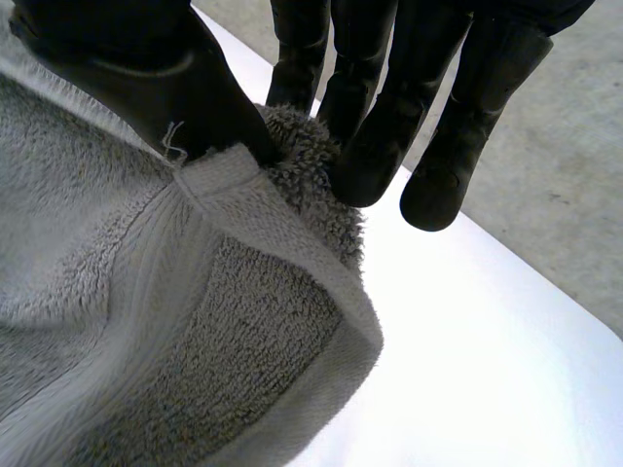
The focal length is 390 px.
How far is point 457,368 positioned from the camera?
34.3cm

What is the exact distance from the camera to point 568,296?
2.017 ft

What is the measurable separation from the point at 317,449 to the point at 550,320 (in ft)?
1.368

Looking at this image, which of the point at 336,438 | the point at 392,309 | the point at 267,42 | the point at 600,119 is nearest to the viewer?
the point at 336,438

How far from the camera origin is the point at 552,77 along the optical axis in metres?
0.526

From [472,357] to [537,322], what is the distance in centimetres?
17.9

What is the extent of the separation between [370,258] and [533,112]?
35.5 centimetres

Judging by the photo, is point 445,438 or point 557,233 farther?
point 557,233

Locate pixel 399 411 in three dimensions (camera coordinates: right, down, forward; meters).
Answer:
(0.068, 0.134, 0.282)

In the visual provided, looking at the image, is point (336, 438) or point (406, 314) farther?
point (406, 314)

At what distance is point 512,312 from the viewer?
1.539ft

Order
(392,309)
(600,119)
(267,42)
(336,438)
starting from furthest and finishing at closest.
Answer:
(267,42)
(600,119)
(392,309)
(336,438)

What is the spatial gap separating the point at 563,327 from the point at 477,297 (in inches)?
6.26

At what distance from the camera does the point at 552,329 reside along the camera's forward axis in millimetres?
491

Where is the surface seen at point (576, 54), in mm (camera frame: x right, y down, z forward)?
(357, -233, 505)

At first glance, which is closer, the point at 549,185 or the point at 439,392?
the point at 439,392

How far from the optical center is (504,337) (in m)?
0.419

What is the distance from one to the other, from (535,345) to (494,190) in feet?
0.883

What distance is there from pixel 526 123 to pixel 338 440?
1.727 feet

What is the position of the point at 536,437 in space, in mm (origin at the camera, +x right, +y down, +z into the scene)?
(198, 179, 328)

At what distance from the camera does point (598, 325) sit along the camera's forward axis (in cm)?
58.6

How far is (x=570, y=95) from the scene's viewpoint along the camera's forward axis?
0.524 meters

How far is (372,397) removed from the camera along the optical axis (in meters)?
0.281
